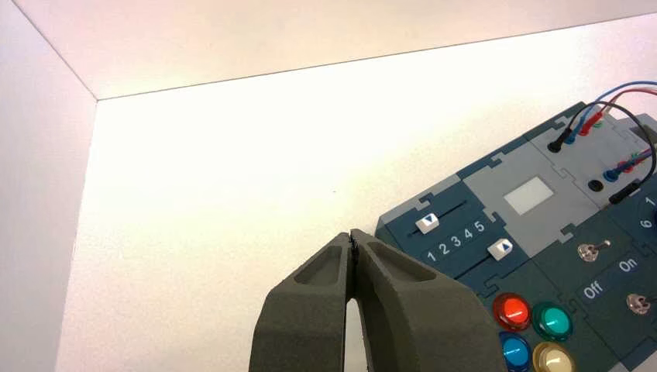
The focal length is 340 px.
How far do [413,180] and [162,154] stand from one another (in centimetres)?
36.0

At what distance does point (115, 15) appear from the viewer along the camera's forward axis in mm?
433

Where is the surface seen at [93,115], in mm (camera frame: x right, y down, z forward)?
(-364, -111, 517)

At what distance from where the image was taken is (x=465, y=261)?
312 millimetres

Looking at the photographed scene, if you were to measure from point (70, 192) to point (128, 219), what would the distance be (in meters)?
0.085

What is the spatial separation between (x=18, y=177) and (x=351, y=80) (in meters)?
0.449

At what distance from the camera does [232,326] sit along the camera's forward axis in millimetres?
374

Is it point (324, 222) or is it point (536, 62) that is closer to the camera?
point (324, 222)

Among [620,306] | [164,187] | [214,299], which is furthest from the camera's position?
[164,187]

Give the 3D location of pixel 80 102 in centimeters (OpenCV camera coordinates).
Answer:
(-36.6, -12.6, 49.1)

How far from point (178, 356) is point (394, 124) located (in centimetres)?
40.7

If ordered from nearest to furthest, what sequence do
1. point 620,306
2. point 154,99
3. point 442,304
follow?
point 442,304 < point 620,306 < point 154,99

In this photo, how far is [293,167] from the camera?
470 millimetres

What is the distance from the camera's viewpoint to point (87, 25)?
436 mm

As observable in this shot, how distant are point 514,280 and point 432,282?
0.870 feet

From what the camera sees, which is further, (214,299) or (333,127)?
(333,127)

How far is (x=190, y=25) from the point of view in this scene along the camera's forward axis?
464 millimetres

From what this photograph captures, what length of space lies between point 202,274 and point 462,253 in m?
0.294

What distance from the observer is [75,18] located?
42.8 centimetres

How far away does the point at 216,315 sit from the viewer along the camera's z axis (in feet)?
1.249

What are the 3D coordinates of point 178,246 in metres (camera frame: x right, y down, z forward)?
(-0.187, 0.074, 0.421)

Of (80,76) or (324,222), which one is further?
(80,76)

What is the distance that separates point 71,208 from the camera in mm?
433
